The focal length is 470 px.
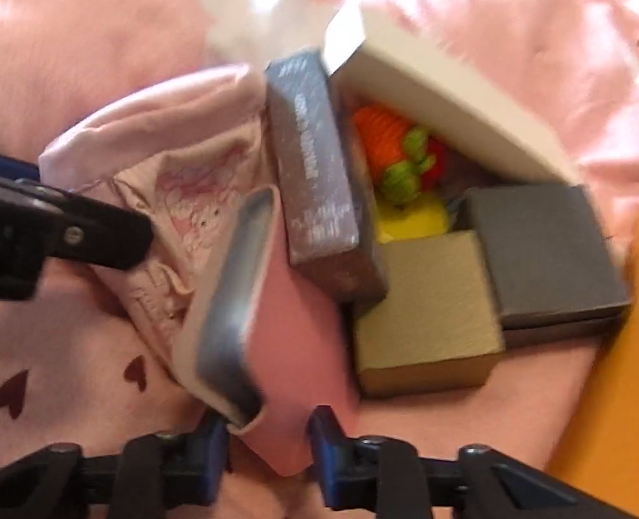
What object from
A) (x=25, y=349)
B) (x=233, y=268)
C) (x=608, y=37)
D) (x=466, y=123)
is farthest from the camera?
(x=608, y=37)

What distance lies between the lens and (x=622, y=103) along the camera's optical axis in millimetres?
285

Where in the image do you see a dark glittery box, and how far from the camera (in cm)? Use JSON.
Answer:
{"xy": [317, 165], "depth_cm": 15.9}

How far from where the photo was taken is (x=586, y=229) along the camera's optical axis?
210mm

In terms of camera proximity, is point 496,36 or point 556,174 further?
point 496,36

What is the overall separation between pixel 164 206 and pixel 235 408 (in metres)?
0.068

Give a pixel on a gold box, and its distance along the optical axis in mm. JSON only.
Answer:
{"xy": [427, 306], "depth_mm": 188}

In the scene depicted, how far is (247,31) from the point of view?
0.683 feet

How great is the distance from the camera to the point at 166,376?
140 mm

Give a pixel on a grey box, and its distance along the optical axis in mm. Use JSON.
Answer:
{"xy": [545, 254], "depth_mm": 204}

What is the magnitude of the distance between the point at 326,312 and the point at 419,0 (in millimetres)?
225

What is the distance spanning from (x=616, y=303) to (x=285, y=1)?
218 mm

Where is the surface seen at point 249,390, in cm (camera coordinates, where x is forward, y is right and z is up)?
(12.6, -1.8, -3.5)

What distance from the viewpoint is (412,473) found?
0.270 ft

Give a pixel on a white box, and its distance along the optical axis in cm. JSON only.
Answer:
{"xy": [441, 82], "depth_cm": 20.2}

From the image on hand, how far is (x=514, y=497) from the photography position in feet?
0.243

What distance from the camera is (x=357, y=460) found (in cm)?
9.9

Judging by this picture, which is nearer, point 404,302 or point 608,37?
point 404,302

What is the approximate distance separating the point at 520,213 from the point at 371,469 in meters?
0.164

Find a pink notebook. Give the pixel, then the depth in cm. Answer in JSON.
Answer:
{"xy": [272, 292], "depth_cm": 13.9}

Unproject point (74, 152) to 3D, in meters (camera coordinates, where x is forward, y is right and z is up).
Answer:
(0.133, -0.074, 0.035)

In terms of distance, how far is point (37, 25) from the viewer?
0.507ft
